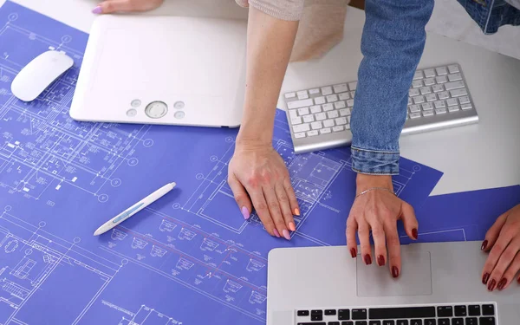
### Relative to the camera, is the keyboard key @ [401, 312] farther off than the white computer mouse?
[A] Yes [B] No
[B]

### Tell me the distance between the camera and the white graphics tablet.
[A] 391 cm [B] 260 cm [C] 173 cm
[C]

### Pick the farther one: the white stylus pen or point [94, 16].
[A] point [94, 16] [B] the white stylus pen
[A]

